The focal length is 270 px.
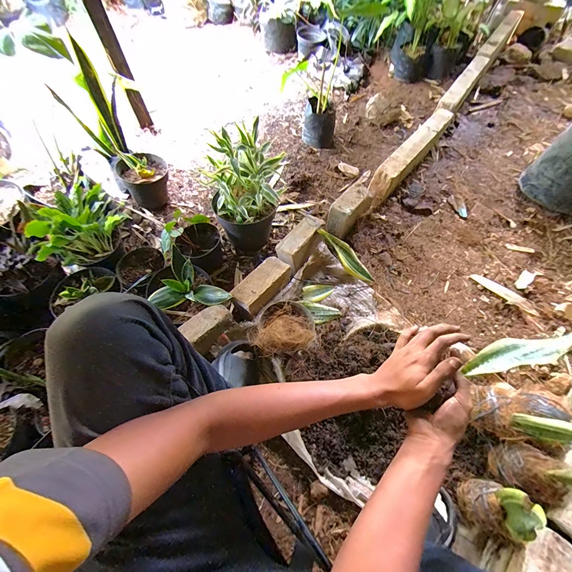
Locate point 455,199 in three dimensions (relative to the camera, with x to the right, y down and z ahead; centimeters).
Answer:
(72.2, -36.7, 116.0)

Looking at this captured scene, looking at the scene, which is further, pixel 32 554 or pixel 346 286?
pixel 346 286

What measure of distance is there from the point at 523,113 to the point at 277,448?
200.6 cm

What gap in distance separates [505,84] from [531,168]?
81.4 centimetres

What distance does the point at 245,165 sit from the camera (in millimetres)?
781

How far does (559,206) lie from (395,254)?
0.703m

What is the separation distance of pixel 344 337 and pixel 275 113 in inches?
49.42

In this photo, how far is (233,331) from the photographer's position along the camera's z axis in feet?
2.522

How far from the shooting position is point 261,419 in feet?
1.138

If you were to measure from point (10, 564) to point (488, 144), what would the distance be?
187.1 cm

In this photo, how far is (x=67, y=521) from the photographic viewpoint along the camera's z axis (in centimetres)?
18.5

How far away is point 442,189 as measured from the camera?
1191 millimetres

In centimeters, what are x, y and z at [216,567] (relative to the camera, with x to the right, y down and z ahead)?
(-8.8, 35.6, 34.5)

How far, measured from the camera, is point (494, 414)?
62.3cm

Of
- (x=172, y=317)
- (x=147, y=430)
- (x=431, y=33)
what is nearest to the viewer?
(x=147, y=430)

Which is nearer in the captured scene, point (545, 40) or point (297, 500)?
point (297, 500)

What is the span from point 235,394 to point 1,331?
774mm

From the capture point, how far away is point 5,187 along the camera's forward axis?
2.970 ft

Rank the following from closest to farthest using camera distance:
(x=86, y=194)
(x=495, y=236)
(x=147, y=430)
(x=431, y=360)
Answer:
(x=147, y=430)
(x=431, y=360)
(x=86, y=194)
(x=495, y=236)

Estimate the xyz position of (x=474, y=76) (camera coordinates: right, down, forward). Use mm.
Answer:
(944, -1048, 1367)

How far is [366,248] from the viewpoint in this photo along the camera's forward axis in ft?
3.334

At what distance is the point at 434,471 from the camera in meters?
0.349

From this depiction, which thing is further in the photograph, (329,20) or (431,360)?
(329,20)
